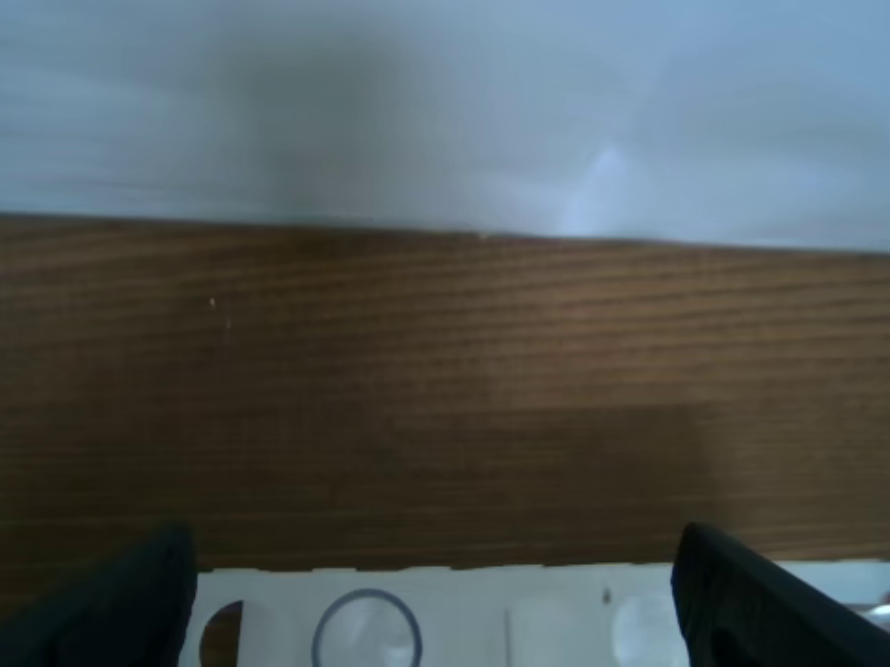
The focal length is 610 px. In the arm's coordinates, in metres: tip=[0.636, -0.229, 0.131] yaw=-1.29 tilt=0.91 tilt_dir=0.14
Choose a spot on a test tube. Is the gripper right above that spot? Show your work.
Test tube: pixel (365, 630)
Where the gripper would land: (389, 588)
Error right in the picture ≈ -0.007 m
Error up in the picture ≈ -0.014 m
Picture right, in the arm's axes = (cos(yaw), sin(yaw)) = (cos(-1.29), sin(-1.29)) = (0.277, -0.961)
Picture up, in the arm's axes = (-sin(yaw), cos(yaw)) = (0.961, 0.277)
Move = error right × picture right + error up × picture up = -0.007 × (0.277, -0.961) + (-0.014) × (0.961, 0.277) = (-0.015, 0.003) m
Goal = tip + move = (0.636, -0.229) + (-0.015, 0.003) = (0.621, -0.226) m
Distance to move = √((-0.015)² + 0.003²) = 0.015 m
Lined up (within 0.02 m)? 0.015 < 0.02, so yes
